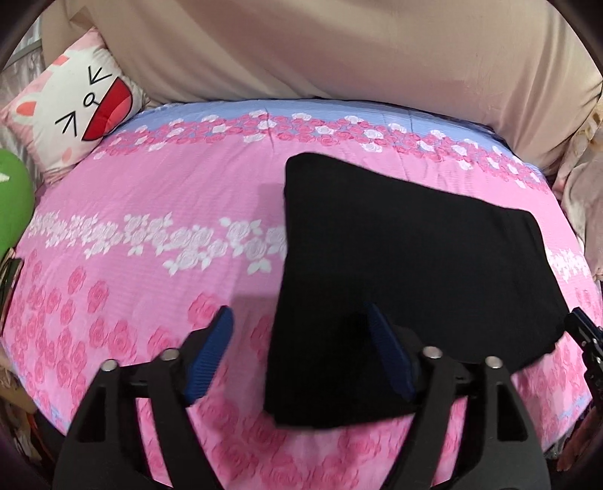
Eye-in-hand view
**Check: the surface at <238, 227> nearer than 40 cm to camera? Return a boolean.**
True

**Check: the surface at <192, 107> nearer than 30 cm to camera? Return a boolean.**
False

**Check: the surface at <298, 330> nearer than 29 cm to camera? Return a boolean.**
True

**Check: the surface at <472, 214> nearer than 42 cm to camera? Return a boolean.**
True

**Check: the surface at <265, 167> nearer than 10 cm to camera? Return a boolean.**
False

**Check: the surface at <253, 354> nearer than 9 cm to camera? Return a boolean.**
False

